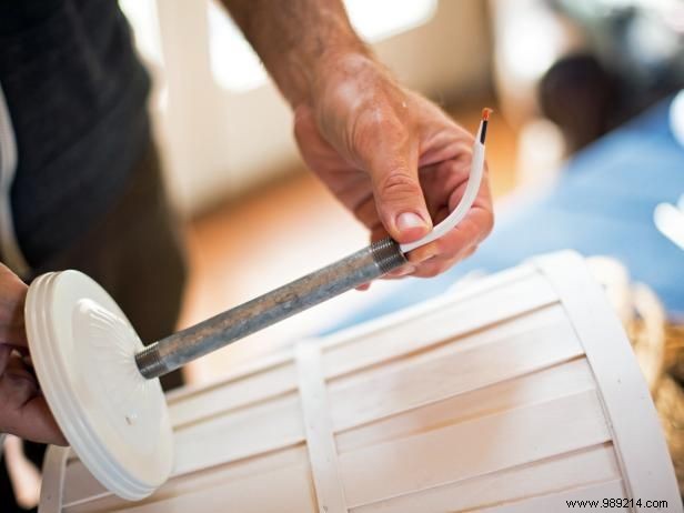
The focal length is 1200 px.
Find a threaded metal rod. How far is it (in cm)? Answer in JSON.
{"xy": [269, 308], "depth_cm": 62.0}
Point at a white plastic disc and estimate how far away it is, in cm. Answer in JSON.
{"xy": [99, 384], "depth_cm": 60.5}
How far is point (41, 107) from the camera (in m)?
0.751
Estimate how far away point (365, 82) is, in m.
0.697
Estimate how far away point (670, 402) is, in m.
0.789
